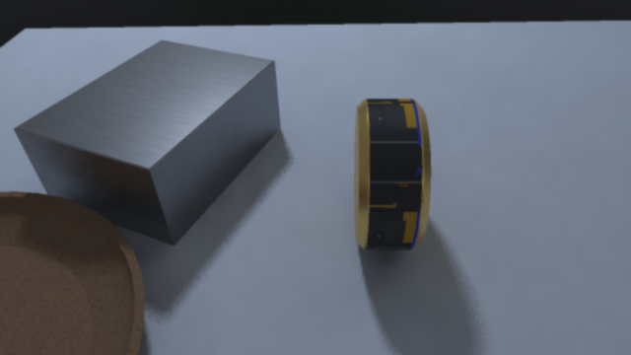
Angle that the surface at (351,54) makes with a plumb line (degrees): 90
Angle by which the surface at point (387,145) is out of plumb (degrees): 57
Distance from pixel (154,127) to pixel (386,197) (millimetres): 146
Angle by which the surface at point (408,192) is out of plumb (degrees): 26
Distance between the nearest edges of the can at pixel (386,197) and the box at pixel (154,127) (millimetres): 80
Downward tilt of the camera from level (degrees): 40
